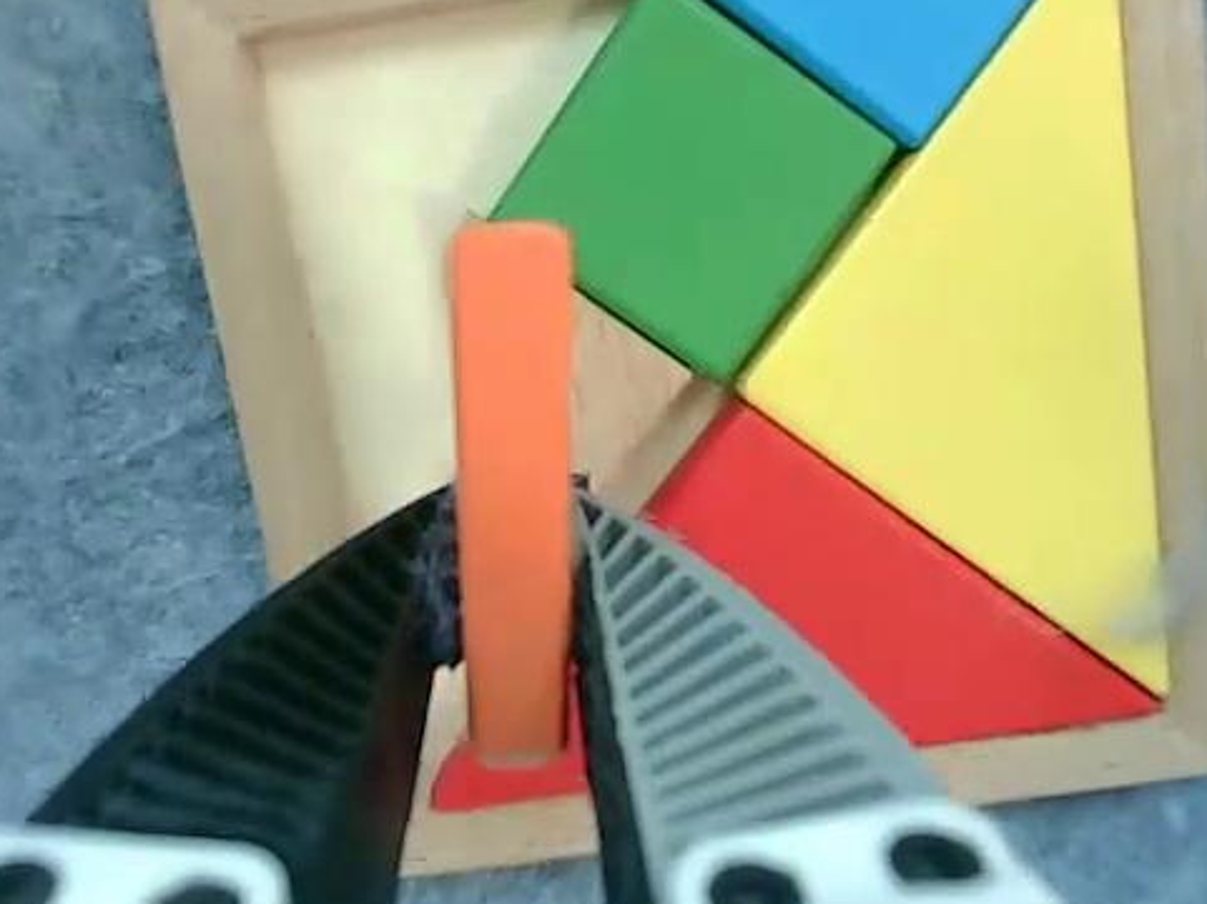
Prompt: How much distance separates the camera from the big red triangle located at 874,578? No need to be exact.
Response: 142 mm

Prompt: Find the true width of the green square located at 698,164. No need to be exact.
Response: 36 mm

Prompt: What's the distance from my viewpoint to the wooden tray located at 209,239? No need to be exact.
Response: 140 mm

